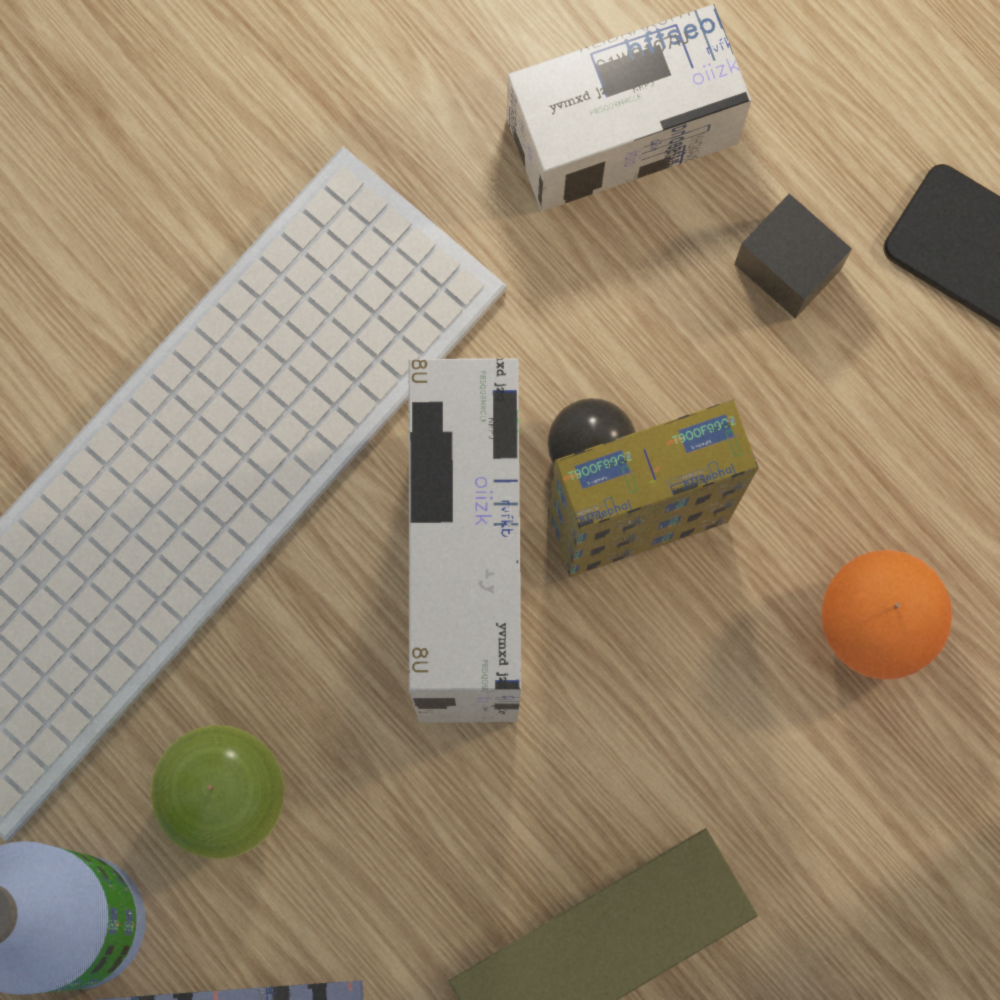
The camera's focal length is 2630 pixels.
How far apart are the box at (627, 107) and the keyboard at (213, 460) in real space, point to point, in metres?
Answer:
~0.31 metres
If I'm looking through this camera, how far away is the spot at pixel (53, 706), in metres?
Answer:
The camera is 1.51 metres from the spot at pixel (53, 706).
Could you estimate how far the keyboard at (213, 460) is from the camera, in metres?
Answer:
It's roughly 1.53 metres from the lens.
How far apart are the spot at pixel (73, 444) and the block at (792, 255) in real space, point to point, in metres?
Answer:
I get 0.43 metres.
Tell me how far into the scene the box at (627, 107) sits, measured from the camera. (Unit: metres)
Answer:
The camera is 1.50 metres from the box at (627, 107).
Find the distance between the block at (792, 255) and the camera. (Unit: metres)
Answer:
Estimated at 1.52 metres.
